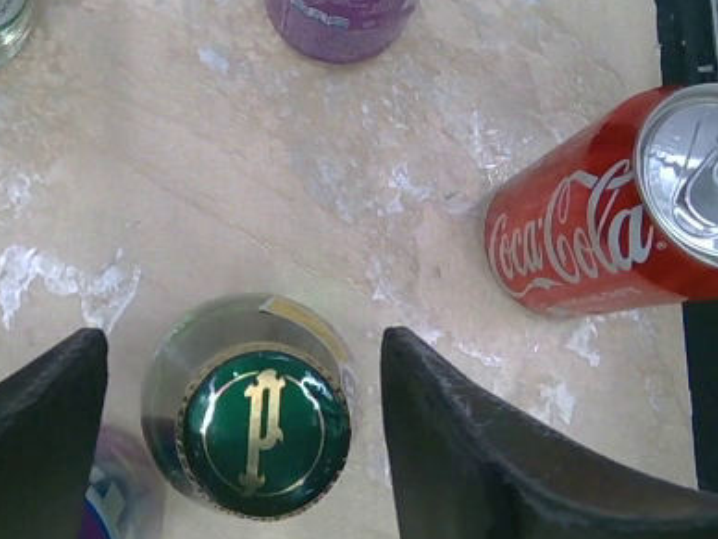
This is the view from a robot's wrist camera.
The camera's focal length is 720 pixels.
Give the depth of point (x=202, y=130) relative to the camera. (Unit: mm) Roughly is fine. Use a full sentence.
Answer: Point (x=202, y=130) lies at roughly 305 mm from the camera.
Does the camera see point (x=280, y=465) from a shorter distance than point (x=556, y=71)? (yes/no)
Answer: Yes.
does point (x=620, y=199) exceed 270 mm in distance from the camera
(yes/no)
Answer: No.
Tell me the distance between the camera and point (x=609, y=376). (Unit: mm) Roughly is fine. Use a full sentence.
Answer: By my estimate, point (x=609, y=376) is 321 mm from the camera.
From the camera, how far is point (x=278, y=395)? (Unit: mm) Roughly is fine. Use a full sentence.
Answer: The distance from the camera to point (x=278, y=395) is 110 mm.
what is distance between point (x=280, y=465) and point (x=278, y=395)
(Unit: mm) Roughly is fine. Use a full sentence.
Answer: The segment joining point (x=280, y=465) and point (x=278, y=395) has a length of 10 mm.
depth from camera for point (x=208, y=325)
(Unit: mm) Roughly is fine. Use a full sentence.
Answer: Along the camera's viewing axis, point (x=208, y=325) is 185 mm out.
